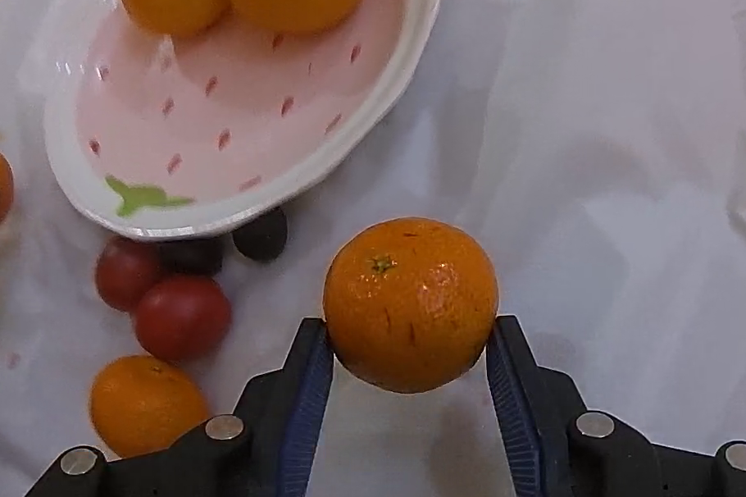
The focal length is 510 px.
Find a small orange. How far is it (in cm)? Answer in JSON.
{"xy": [409, 289], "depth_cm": 10.7}
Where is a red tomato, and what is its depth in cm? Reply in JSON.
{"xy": [181, 318], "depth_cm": 16.5}
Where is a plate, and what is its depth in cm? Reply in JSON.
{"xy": [167, 137], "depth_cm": 21.2}
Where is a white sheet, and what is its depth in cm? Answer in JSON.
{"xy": [700, 118], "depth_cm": 16.0}
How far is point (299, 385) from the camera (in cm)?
9.3
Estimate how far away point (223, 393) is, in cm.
16.9
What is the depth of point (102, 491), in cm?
6.1
